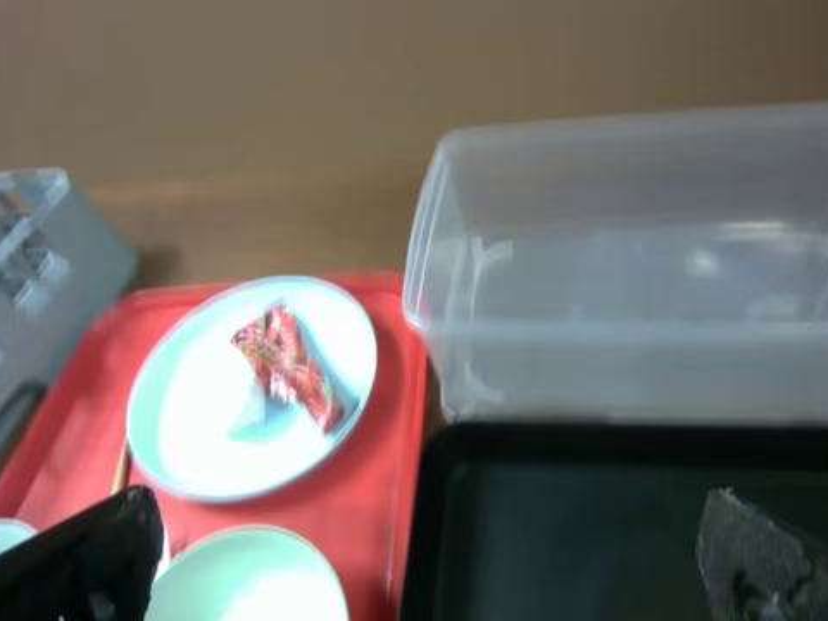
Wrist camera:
The plate at pixel <218, 454> closer than 200 millimetres to the fingertips? Yes or no? no
Should the TCP slide left or right to align with the red tray at pixel <344, 506>? left
find the forward offset of the red tray at pixel <344, 506> from the fingertips along the gripper's pointing direction
Give it in millimeters. Roughly is fine. Say it as you would aloud. one hundred ninety-three millimetres
